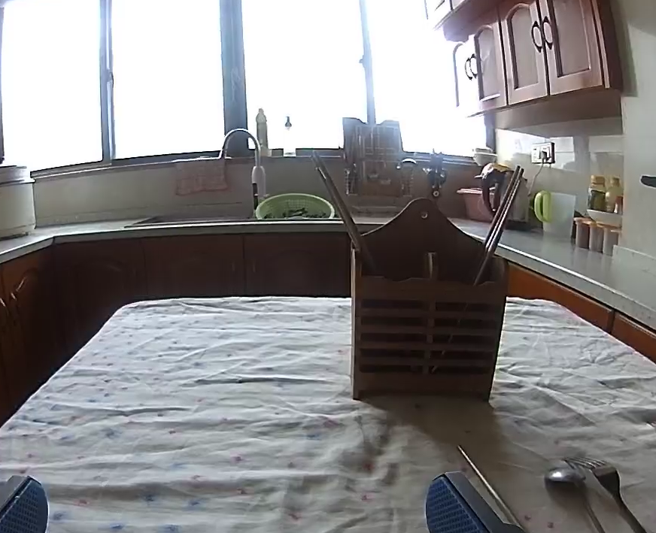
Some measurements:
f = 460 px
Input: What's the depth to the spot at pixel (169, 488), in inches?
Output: 11 in
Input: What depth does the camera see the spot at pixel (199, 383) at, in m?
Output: 0.44 m
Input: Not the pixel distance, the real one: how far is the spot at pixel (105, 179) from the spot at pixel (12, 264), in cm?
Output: 92 cm
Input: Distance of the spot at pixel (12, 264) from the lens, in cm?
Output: 121 cm
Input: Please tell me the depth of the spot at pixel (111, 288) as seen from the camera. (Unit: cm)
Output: 154 cm
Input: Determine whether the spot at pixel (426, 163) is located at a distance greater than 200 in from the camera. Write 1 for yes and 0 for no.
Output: 0
